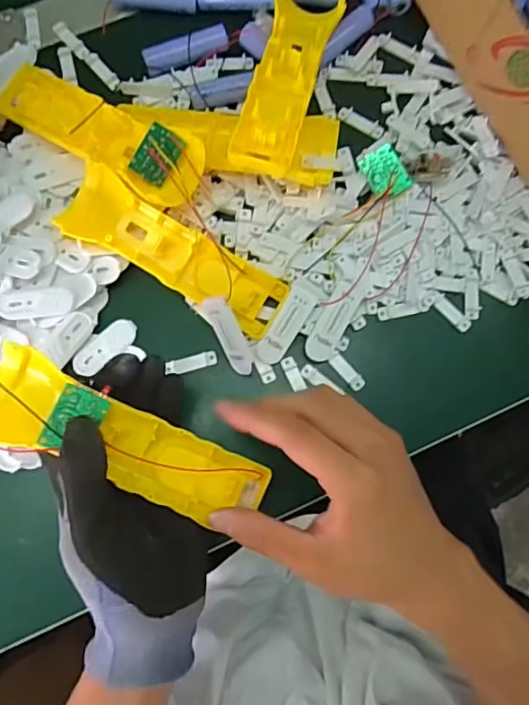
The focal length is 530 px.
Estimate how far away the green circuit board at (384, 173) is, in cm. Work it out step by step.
Edges: (370, 150), (398, 196)
True span: about 3.8 cm
Apparent span = sqrt((398 - 370)^2 + (196 - 150)^2) = 54 px
Depth = focal length * true span / apparent span = 530 * 3.8 / 54 = 37.3 cm
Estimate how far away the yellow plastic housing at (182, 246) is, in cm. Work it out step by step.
Edges: (79, 191), (281, 303)
True span: about 15.6 cm
Apparent span = sqrt((281 - 79)^2 + (303 - 191)^2) = 231 px
Depth = focal length * true span / apparent span = 530 * 15.6 / 231 = 35.8 cm
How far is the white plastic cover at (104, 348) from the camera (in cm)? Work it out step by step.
Edges: (74, 371), (134, 323)
True span: about 5.3 cm
Apparent span = sqrt((134 - 74)^2 + (371 - 323)^2) = 77 px
Depth = focal length * true span / apparent span = 530 * 5.3 / 77 = 36.5 cm
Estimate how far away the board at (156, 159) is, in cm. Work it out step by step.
Edges: (173, 131), (143, 181)
True span: about 3.8 cm
Apparent span = sqrt((173 - 143)^2 + (181 - 131)^2) = 58 px
Depth = focal length * true span / apparent span = 530 * 3.8 / 58 = 34.7 cm
